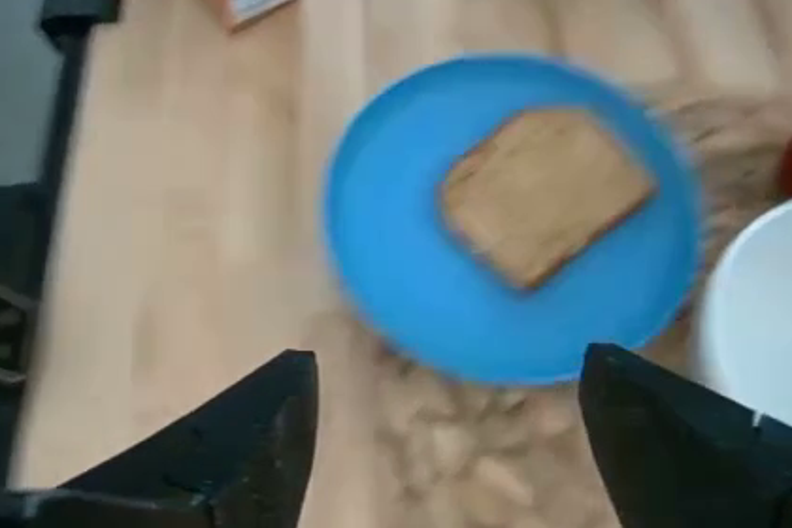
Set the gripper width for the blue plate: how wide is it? The blue plate measures 7.6 in across.
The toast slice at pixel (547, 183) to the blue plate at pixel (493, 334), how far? As the crow flies, the toast slice at pixel (547, 183) to the blue plate at pixel (493, 334) is 3.6 in.
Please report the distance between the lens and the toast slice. In this image, the depth of the toast slice is roughly 13.3 in.
